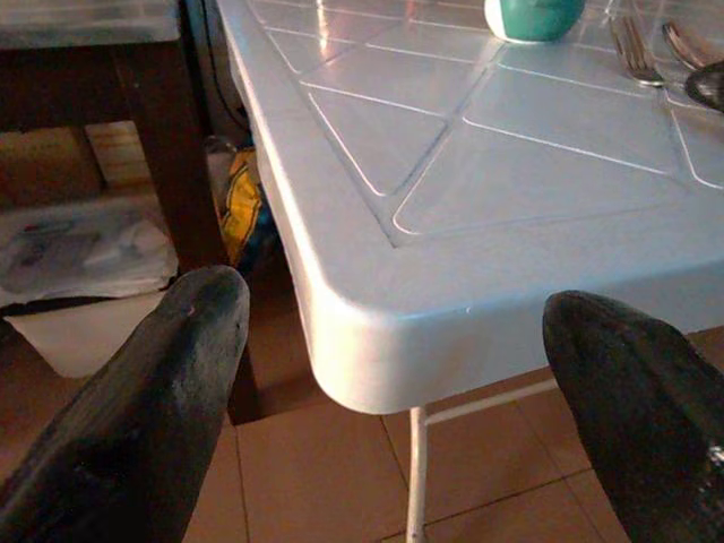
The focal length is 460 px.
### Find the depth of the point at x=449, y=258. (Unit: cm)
14.7 cm

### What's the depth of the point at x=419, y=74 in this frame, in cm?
29.6 cm

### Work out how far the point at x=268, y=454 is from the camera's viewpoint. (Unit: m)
0.858 m

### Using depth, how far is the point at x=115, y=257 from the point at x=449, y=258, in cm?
88.1 cm

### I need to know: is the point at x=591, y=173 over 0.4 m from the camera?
nope

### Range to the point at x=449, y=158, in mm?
202 mm

